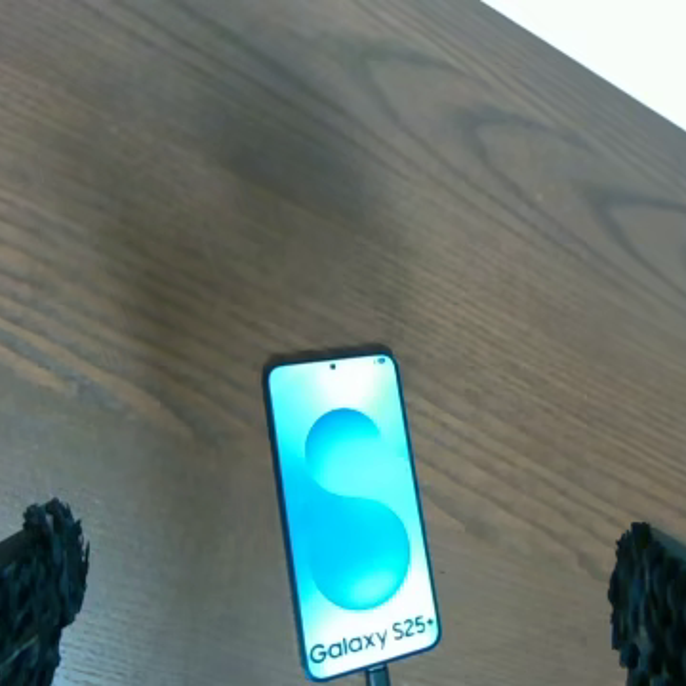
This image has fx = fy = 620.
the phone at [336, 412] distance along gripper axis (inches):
8
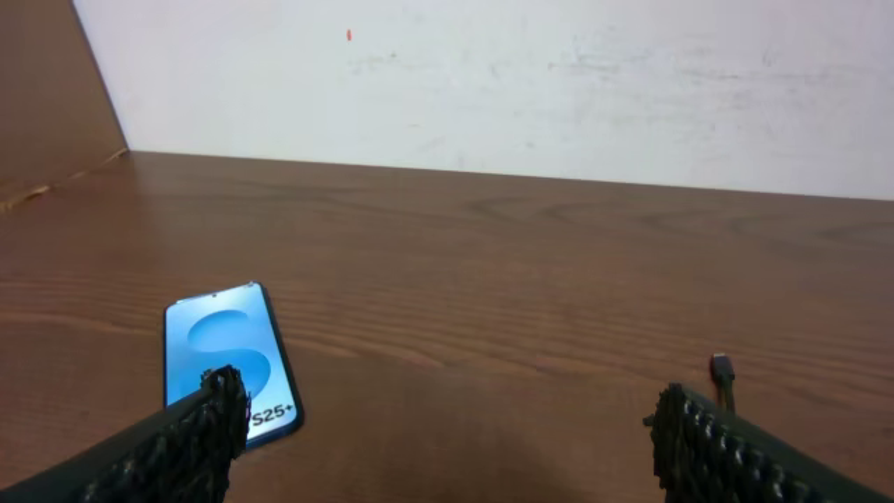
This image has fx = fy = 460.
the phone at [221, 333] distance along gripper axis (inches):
8
